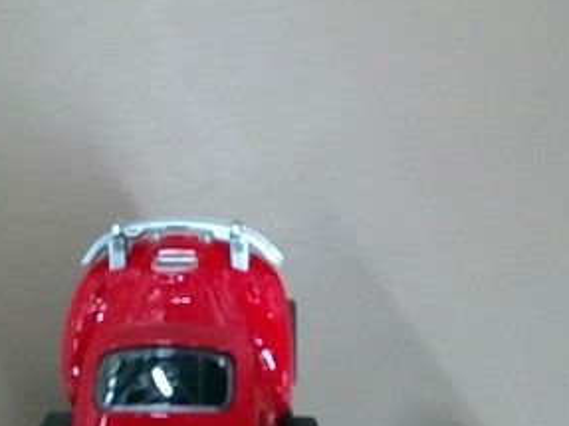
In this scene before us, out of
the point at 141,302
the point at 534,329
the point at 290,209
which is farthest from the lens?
the point at 534,329

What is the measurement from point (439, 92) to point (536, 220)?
6.8cm

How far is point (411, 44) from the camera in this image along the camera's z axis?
307 mm

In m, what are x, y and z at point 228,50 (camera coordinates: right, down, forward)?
(-0.022, -0.063, 0.293)

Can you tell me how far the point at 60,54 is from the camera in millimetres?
280

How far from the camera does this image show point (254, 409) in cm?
13.5

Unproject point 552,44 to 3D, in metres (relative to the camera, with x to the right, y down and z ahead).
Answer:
(0.109, -0.069, 0.319)

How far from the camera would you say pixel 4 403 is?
286mm

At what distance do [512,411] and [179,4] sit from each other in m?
0.21

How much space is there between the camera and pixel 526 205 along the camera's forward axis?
322mm

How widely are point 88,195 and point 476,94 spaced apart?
16.0 cm

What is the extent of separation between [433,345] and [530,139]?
0.09m

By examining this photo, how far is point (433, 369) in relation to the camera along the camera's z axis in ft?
1.05

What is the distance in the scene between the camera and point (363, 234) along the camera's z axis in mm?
309

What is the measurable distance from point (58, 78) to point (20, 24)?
2.4cm

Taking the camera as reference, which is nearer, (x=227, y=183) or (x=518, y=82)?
(x=227, y=183)

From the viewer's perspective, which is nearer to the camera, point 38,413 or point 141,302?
point 141,302

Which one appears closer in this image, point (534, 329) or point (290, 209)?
point (290, 209)

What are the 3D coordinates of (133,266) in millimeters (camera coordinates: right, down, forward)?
(-30, 11, 154)

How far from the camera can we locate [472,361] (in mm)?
322

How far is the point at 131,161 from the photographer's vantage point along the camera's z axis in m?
0.29

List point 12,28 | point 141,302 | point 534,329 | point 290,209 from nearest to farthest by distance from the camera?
1. point 141,302
2. point 12,28
3. point 290,209
4. point 534,329

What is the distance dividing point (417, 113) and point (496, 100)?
3.4 cm
